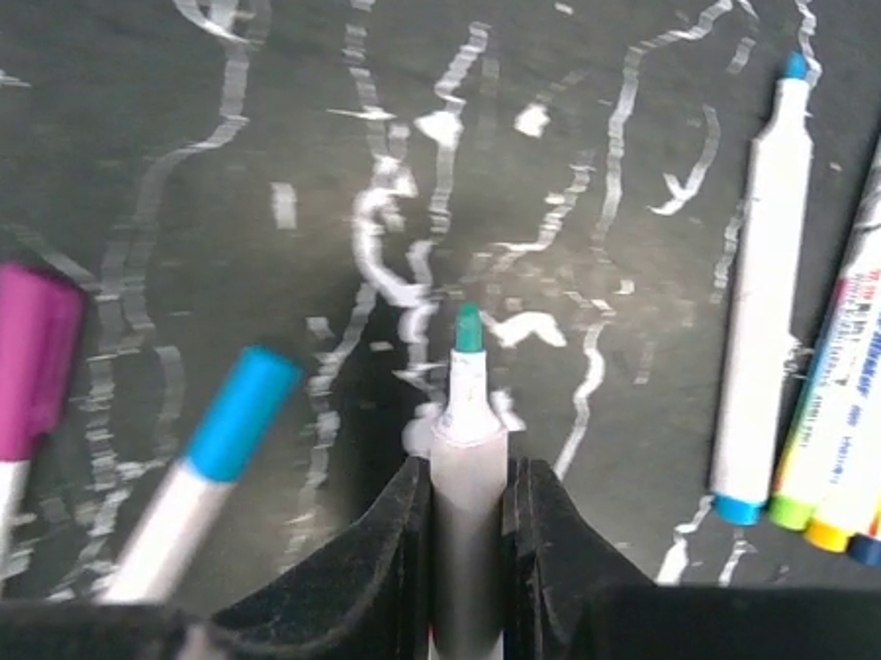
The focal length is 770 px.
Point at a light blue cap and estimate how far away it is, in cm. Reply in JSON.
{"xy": [228, 437], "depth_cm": 16.8}
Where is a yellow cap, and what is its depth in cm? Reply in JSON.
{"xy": [823, 535], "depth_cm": 19.2}
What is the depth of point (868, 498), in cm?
19.1
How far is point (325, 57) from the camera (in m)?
0.169
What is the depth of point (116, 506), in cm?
17.6
